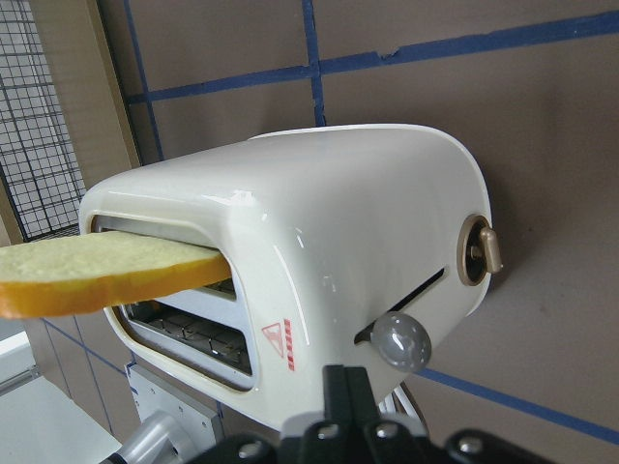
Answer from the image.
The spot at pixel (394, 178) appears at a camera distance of 212 millimetres.
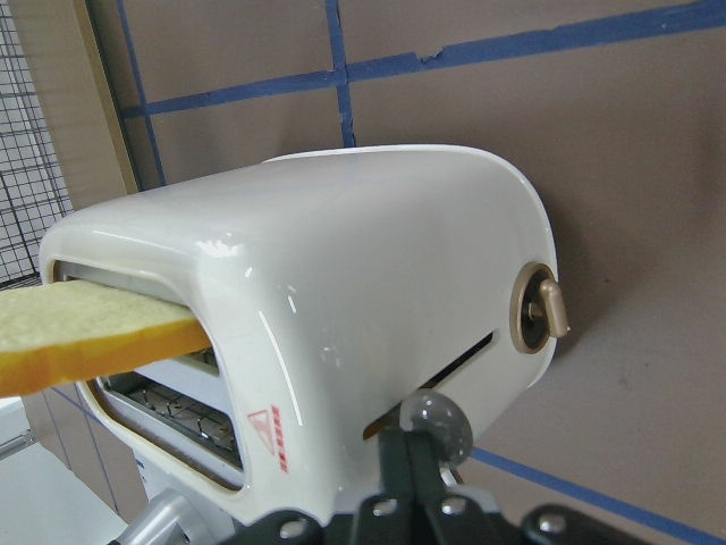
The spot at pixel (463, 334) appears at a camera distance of 190 millimetres.
